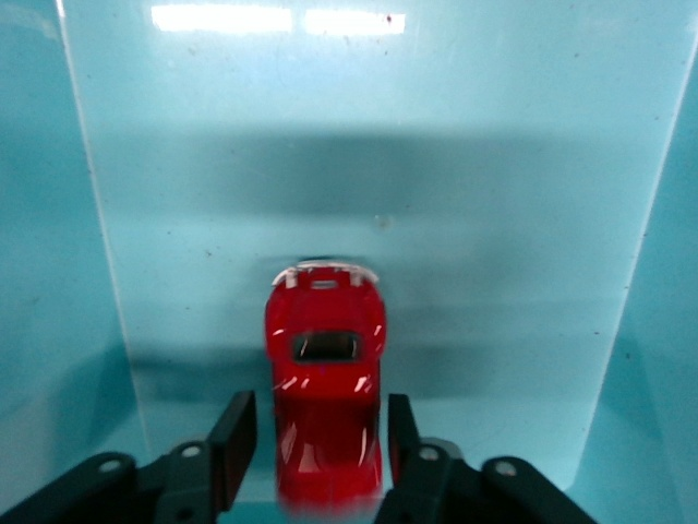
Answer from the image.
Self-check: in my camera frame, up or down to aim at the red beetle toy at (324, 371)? up
